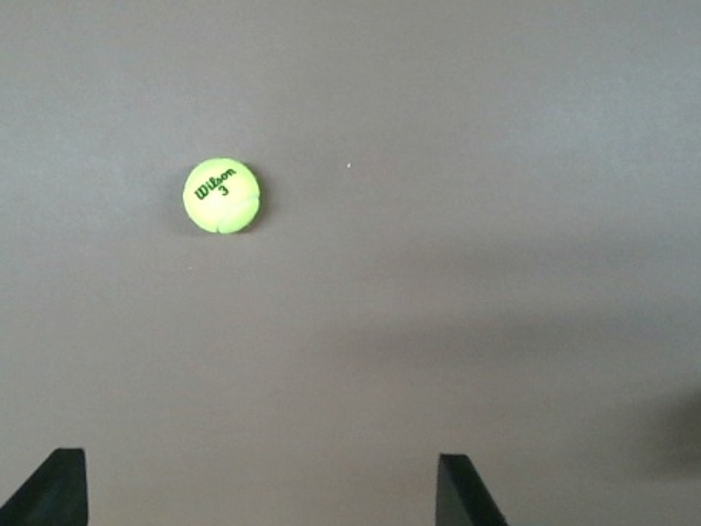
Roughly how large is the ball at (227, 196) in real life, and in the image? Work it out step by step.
Real size ≈ 6.7 cm
Edges: (183, 196), (259, 196)
Apparent size = 259 − 183 = 76 px
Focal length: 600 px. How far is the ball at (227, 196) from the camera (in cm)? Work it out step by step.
Depth = focal length × real size / apparent size = 600 × 6.7 / 76 = 52.9 cm
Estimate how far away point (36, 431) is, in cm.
60.7
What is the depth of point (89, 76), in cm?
57.0
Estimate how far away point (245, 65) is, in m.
0.568
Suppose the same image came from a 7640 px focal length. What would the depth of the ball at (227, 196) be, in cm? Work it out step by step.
Depth = focal length × real size / apparent size = 7640 × 6.7 / 76 = 673.5 cm
